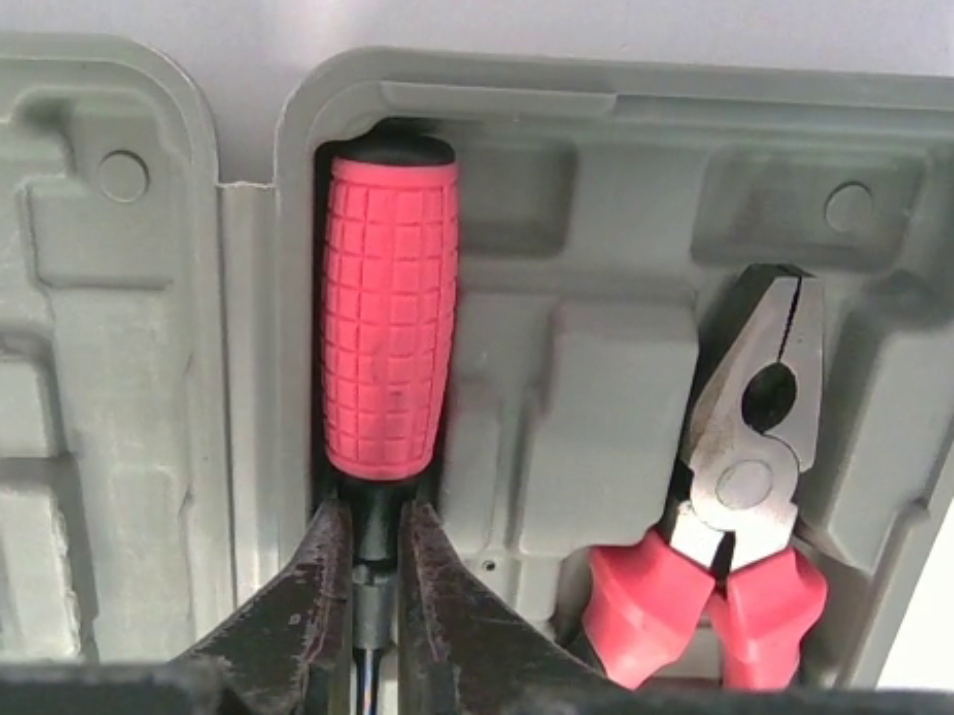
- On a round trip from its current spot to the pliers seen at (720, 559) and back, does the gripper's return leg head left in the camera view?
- yes
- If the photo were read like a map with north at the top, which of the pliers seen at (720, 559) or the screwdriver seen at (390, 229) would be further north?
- the screwdriver
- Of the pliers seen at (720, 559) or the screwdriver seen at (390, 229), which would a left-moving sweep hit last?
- the screwdriver
